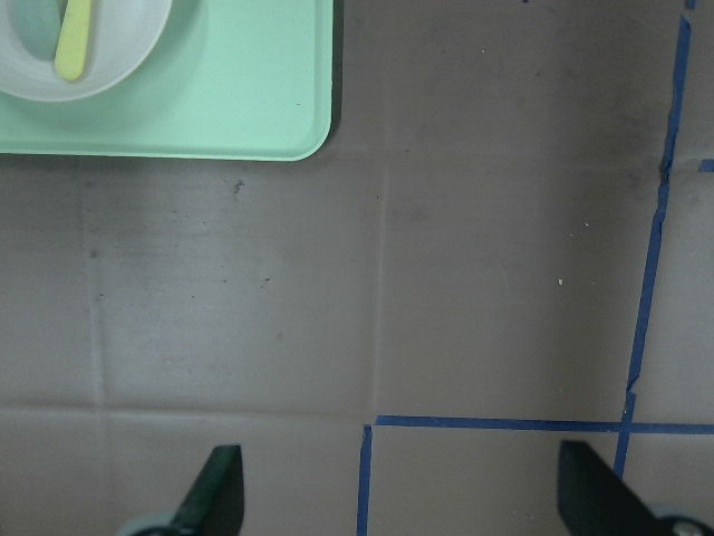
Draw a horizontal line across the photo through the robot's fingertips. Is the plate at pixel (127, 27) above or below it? above
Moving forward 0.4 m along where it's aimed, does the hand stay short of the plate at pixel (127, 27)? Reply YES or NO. NO
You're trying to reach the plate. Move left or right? left
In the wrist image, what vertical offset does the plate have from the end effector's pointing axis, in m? 0.22 m up
